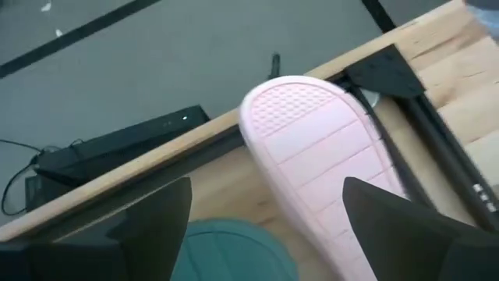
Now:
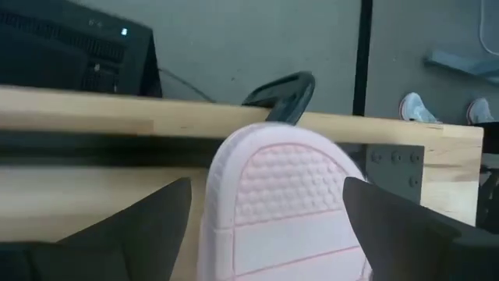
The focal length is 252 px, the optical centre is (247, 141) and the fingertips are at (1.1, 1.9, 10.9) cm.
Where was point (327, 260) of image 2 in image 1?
[339, 135]
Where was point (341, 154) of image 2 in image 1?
[306, 78]
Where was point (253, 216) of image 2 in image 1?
[269, 130]
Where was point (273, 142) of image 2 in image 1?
[263, 92]
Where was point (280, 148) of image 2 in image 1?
[265, 93]
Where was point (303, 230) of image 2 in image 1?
[307, 126]
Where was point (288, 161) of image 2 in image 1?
[273, 96]
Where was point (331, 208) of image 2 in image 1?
[315, 107]
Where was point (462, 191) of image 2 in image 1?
[477, 52]
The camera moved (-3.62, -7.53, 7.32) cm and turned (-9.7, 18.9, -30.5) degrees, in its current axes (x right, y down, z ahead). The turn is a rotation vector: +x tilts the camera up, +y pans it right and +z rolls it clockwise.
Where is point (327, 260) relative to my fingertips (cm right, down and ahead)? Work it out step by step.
Match in image 1: (339, 135)
Lens distortion: small
Without the rotation = (339, 135) rotated by (9.7, -18.9, 30.5) degrees = (258, 119)
Shift in y = 119 - 260 = -141 px
Pixels from centre = 119 - 141 = -22 px
Depth = (focal length * move down - pixels from centre * move ahead) / shift = (252 * (-7.53) - (-22) * 7.32) / (-141) = (-1897.56 - (-161.04)) / (-141) = -1736.52 / (-141) = 12.3 cm
Right of the camera = (x - centre x) * depth / focal length = (327 - 247) * 12.3 / 252 = 3.9 cm
Down from the camera = (y - centre y) * depth / focal length = (260 - 141) * 12.3 / 252 = 5.8 cm
From the fingertips = (right, down, depth) - fingertips = (3.9, 5.8, 12.3) - (1.1, 1.9, 10.9) = (2.8, 3.9, 1.4) cm
Would closing now pinch that exact spot? no
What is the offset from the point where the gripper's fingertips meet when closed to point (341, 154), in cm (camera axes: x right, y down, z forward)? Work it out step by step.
Match in image 1: (306, 78)
Lens distortion: small
Without the rotation = (306, 78) rotated by (9.7, -18.9, 30.5) degrees = (261, 54)
Shift in y = 54 - 154 = -100 px
Pixels from centre = 54 - 141 = -87 px
Depth = (focal length * move down - pixels from centre * move ahead) / shift = (252 * (-7.53) - (-87) * 7.32) / (-100) = (-1897.56 - (-636.84)) / (-100) = -1260.72 / (-100) = 12.6 cm
Right of the camera = (x - centre x) * depth / focal length = (341 - 247) * 12.6 / 252 = 4.7 cm
Down from the camera = (y - centre y) * depth / focal length = (154 - 141) * 12.6 / 252 = 0.6 cm
From the fingertips = (right, down, depth) - fingertips = (4.7, 0.6, 12.6) - (1.1, 1.9, 10.9) = (3.6, -1.3, 1.7) cm
Would closing now pinch that exact spot? no
